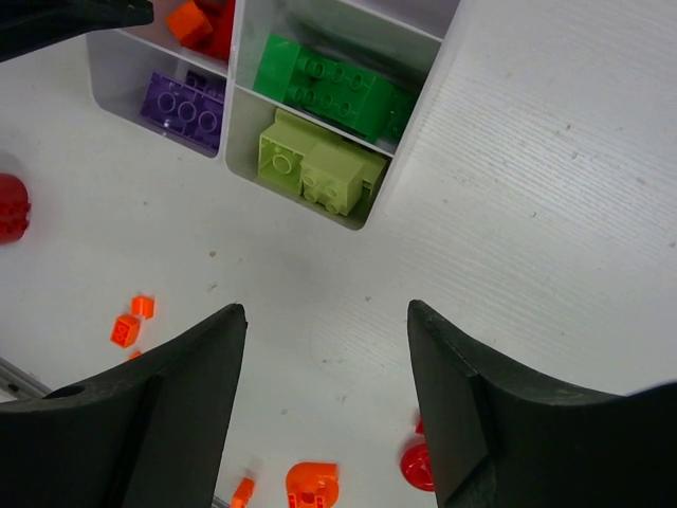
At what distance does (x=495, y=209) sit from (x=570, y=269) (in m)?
0.065

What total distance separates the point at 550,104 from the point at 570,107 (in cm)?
1.2

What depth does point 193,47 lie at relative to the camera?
0.268 m

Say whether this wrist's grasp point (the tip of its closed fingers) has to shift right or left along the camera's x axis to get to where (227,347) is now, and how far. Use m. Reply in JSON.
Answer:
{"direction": "left", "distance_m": 0.029}

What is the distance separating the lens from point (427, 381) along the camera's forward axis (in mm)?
114

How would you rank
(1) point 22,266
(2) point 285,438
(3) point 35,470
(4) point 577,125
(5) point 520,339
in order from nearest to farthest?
(3) point 35,470 → (4) point 577,125 → (5) point 520,339 → (2) point 285,438 → (1) point 22,266

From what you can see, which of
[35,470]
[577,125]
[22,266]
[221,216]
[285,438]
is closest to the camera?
[35,470]

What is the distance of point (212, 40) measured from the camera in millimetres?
270

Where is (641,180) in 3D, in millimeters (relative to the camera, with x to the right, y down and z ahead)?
(191, -49, 263)

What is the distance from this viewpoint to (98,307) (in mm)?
368

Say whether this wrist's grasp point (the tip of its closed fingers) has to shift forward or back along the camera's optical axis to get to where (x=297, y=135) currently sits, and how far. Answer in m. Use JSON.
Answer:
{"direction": "forward", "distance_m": 0.102}

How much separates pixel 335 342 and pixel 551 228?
175 mm

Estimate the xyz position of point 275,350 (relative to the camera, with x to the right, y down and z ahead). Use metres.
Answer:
(-0.053, 0.076, 0.339)

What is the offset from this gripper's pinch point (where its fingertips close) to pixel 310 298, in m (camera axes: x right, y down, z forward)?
(-0.018, 0.013, 0.175)

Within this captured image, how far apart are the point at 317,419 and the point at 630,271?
0.254 metres

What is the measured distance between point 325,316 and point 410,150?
13.9cm

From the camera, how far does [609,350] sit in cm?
28.6

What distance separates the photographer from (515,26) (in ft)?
0.857

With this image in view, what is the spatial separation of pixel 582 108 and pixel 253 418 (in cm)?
33.8

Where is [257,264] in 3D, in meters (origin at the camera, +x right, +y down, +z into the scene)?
(-0.065, 0.005, 0.328)

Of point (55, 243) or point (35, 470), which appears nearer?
point (35, 470)

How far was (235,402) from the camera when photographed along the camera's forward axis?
14.03 inches

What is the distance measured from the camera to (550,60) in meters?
0.261

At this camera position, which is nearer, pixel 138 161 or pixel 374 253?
pixel 374 253

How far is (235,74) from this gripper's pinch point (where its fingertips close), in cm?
13.7

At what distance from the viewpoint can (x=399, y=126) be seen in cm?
26.2

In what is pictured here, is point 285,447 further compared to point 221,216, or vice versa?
point 285,447
